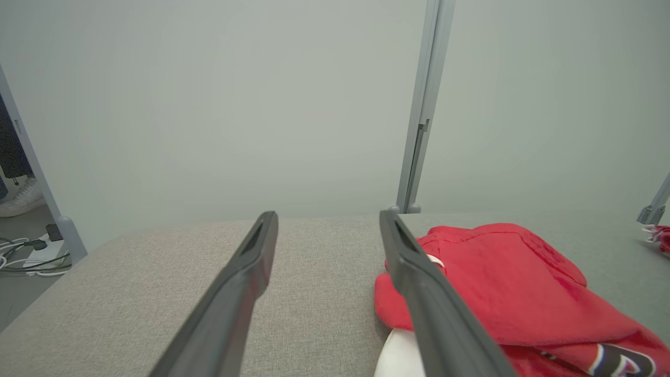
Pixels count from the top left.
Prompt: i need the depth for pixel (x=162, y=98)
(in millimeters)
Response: I'd estimate 603mm.

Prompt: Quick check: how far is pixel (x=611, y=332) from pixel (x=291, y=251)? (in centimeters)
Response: ~32.9cm

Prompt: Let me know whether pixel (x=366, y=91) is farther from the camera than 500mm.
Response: yes

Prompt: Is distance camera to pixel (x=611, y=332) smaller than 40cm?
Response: yes

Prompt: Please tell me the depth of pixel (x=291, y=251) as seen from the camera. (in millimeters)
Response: It's 370mm away.

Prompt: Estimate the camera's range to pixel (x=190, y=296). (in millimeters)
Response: The camera is 287mm from pixel (x=190, y=296).

